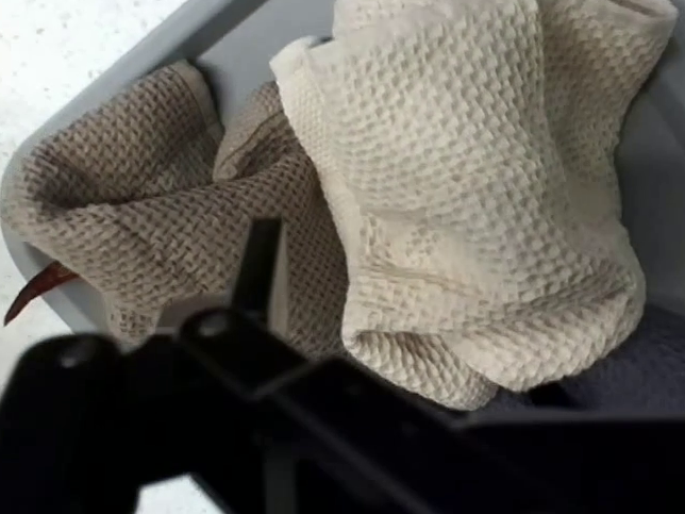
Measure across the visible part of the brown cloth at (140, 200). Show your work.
True span ≈ 12.7 cm
Edges: (2, 190), (329, 214)
Span in the image = √((329 - 2)² + (214 - 190)²) = 328 px
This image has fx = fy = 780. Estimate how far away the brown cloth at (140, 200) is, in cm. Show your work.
Distance = focal length × true span / span in the image = 780 × 12.7 / 328 = 30.2 cm
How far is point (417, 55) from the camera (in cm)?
26.0
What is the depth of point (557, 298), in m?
0.258
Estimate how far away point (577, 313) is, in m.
0.271
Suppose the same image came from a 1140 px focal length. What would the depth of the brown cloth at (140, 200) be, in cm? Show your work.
Distance = focal length × true span / span in the image = 1140 × 12.7 / 328 = 44.1 cm
